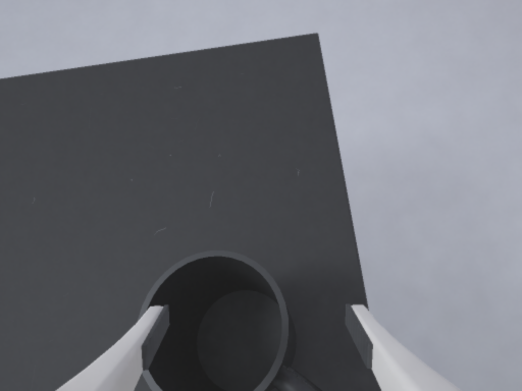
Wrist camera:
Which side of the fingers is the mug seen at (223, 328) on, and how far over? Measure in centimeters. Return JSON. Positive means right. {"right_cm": -2.3}
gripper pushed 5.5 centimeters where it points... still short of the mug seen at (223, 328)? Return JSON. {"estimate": true}
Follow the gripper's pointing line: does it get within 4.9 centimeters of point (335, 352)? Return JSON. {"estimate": false}
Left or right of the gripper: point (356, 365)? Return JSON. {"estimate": "right"}
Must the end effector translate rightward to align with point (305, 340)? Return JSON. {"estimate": true}
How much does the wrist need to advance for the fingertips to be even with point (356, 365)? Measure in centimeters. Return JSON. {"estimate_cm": 8.6}
